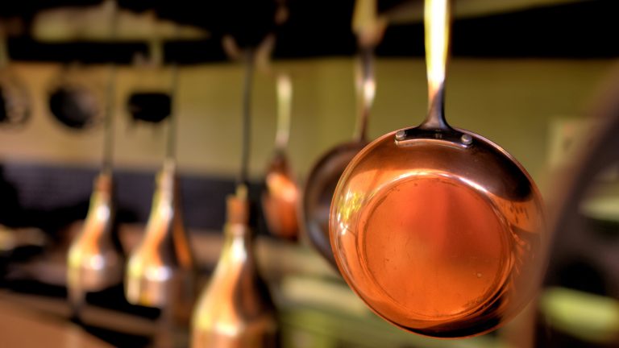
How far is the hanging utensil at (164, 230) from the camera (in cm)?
71.3
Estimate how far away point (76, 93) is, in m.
1.318
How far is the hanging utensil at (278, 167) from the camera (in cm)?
116.2
